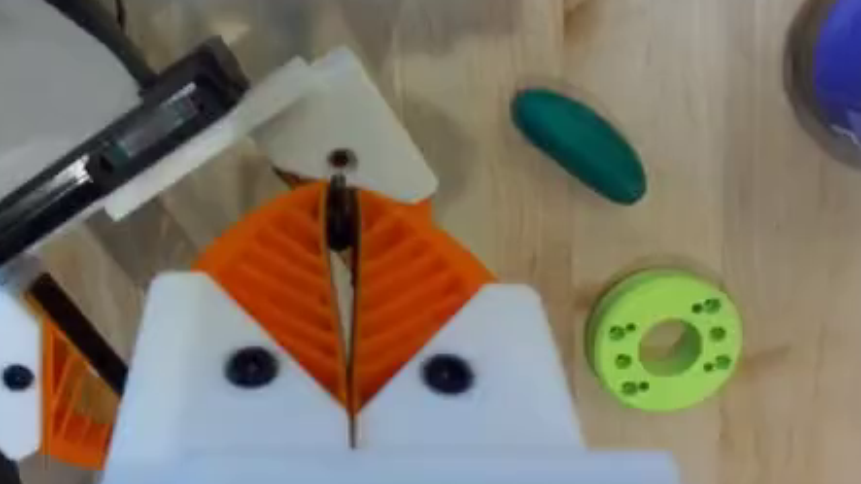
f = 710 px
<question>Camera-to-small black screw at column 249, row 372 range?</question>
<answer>13.8cm or so.</answer>
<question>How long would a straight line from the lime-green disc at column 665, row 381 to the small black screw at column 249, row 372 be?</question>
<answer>Straight line: 36.8cm.</answer>
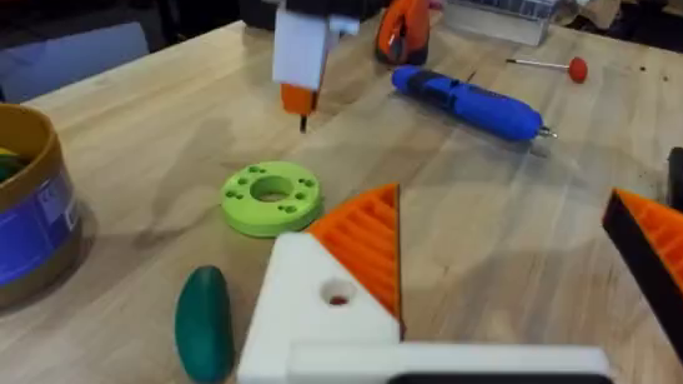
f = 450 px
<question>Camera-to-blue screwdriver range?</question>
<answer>53.7cm or so.</answer>
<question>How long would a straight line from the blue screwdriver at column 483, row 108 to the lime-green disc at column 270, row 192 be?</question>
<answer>Straight line: 26.5cm.</answer>
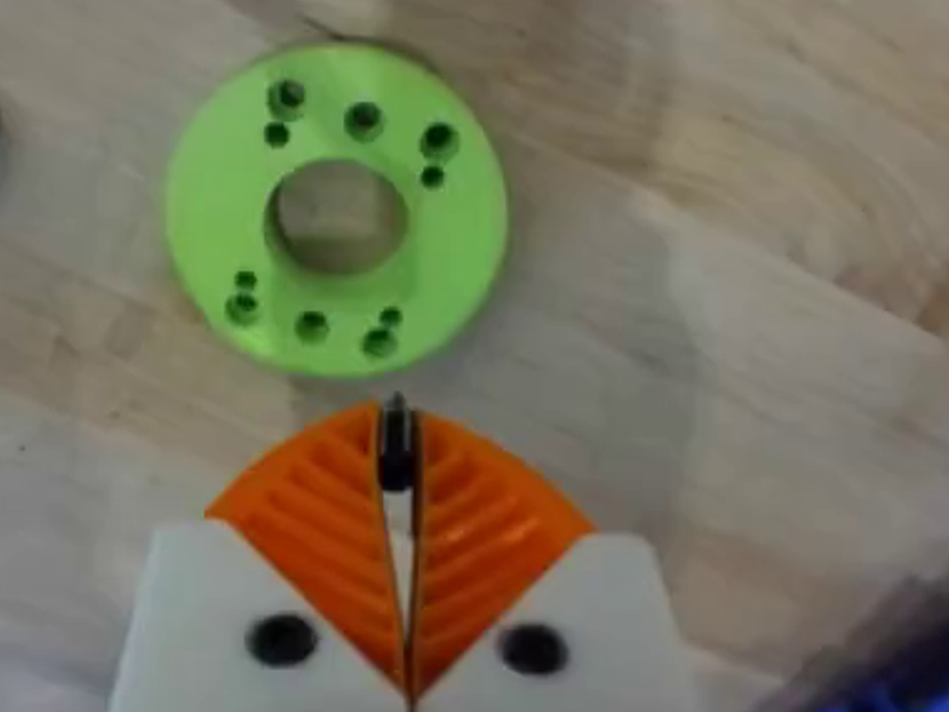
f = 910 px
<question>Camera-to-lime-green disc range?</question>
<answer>22.0cm or so.</answer>
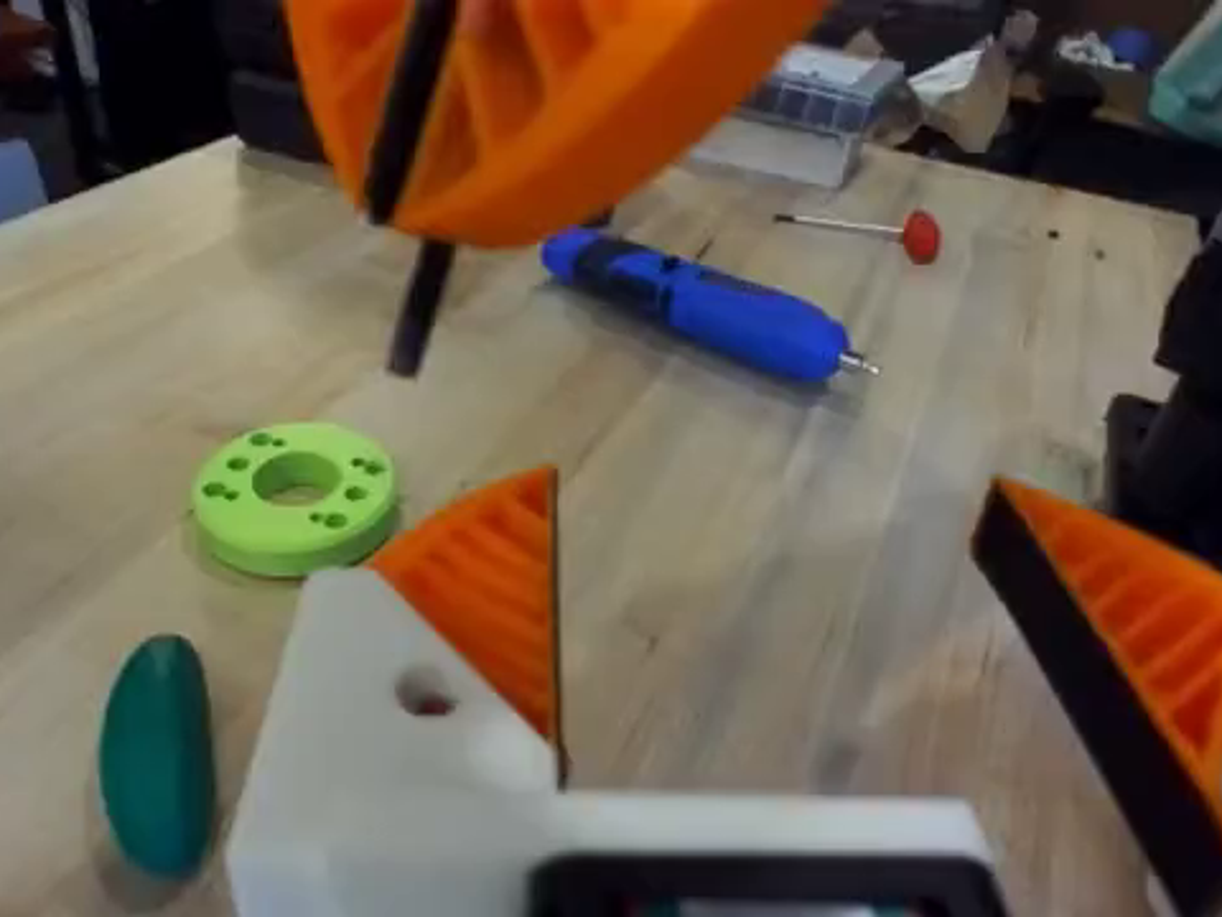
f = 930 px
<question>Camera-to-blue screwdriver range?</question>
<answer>53.7cm or so.</answer>
